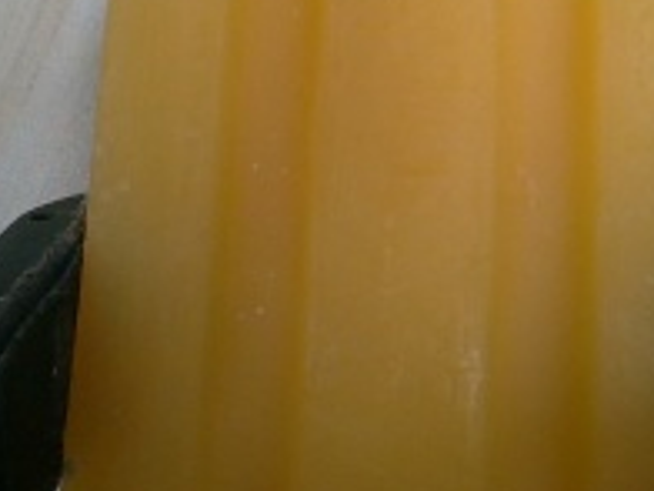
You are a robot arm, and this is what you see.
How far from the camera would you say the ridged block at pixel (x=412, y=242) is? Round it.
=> I'd say 7 centimeters.
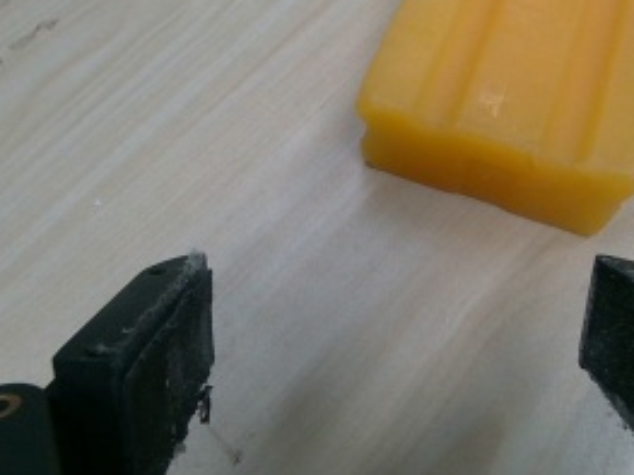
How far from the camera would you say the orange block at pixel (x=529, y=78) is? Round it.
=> I'd say 12 centimeters.
